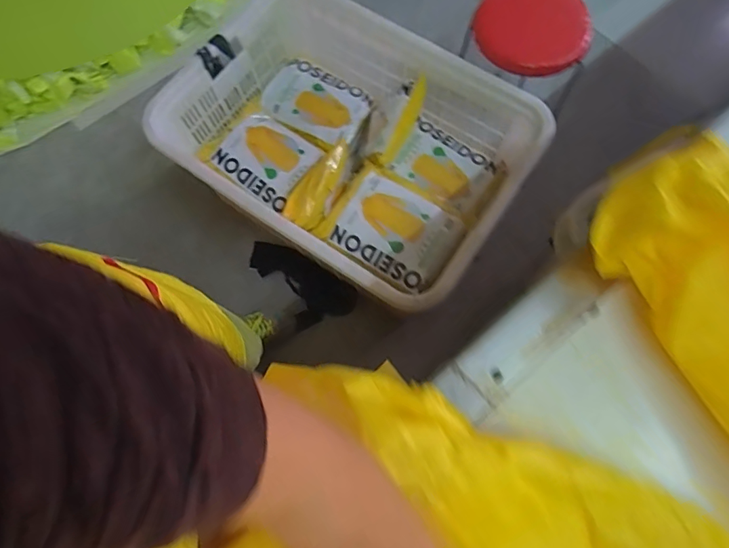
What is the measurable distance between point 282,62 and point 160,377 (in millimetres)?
1266

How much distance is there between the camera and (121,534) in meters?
0.134

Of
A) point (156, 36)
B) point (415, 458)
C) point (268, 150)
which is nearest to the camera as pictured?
point (415, 458)

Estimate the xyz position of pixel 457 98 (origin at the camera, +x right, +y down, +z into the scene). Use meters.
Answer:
(0.240, -0.453, 1.153)

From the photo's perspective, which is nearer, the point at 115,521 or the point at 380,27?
the point at 115,521

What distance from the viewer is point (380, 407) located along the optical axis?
35.9cm

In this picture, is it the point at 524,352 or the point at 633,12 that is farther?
the point at 633,12

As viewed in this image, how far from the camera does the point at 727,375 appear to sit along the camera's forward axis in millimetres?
373

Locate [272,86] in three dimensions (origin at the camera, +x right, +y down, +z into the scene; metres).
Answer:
(-0.256, -0.523, 1.249)

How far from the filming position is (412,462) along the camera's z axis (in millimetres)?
343

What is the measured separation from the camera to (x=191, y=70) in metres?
1.040

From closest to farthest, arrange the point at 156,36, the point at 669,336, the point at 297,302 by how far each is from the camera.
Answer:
the point at 669,336
the point at 297,302
the point at 156,36

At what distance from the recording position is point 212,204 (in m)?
1.348

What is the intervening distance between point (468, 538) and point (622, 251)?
278 mm

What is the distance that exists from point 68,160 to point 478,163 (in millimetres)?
1327

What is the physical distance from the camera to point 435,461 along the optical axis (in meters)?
0.346

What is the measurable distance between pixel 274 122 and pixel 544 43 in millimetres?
686

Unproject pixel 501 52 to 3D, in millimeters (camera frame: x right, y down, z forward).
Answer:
(319, -516, 1045)

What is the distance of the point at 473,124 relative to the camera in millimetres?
1157

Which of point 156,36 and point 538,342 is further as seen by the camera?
point 156,36

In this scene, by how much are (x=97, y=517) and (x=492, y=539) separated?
32.2 centimetres

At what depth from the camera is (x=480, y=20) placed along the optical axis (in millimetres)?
1059

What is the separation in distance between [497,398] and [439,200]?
0.780 m
